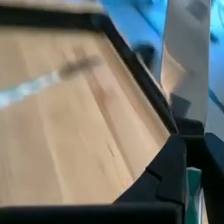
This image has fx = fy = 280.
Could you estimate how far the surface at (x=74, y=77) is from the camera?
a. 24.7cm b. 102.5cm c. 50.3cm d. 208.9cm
c.

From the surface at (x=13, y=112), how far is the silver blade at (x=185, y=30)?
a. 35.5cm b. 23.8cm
a.

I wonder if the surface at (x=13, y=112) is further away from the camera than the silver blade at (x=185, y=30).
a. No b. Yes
b.

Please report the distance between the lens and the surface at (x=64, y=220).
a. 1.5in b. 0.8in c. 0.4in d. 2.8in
a.

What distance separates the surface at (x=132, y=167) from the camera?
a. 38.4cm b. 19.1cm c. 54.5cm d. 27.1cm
a.

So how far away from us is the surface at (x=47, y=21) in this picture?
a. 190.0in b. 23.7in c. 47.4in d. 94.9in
b.

